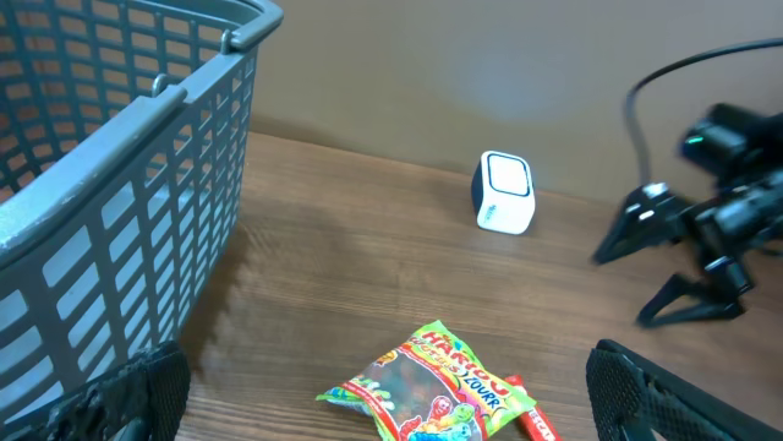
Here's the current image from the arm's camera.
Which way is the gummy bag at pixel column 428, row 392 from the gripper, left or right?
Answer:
right
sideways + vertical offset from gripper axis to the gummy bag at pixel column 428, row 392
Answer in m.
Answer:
right: 0.034; down: 0.227
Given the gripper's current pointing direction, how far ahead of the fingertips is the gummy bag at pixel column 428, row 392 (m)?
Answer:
0.185
